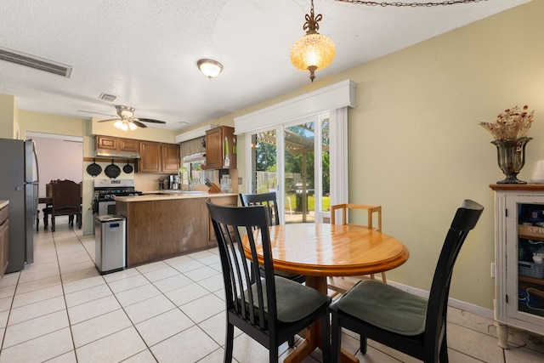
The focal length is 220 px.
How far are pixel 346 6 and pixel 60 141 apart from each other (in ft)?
32.9

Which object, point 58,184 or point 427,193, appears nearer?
point 427,193

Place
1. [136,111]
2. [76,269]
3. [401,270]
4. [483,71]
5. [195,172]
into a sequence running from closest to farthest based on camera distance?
[483,71] < [401,270] < [76,269] < [136,111] < [195,172]

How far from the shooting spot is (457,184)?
2062 millimetres

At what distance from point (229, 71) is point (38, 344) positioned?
307 cm

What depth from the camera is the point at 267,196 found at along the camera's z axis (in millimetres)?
2328

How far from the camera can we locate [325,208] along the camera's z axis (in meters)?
3.11

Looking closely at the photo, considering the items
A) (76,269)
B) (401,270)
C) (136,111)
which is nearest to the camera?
(401,270)

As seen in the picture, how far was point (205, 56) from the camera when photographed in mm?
2494

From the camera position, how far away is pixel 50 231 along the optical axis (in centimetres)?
515

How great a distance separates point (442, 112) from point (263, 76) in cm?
208

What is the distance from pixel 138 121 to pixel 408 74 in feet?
13.8

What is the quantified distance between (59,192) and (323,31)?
20.9ft

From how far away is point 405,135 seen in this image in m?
2.37

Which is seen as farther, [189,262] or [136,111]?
[136,111]

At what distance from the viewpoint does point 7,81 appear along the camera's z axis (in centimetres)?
306

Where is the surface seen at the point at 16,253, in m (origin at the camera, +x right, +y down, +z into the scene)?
(-3.23, 0.91, 2.83)

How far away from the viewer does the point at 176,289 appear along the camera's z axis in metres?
2.41

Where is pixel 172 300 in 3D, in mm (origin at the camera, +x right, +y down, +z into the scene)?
(-978, 1165, 2191)

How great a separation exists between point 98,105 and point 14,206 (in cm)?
213

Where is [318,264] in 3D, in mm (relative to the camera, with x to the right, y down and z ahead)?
(216, 388, 1043)

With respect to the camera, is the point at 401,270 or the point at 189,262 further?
the point at 189,262

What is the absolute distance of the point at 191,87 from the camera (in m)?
3.34
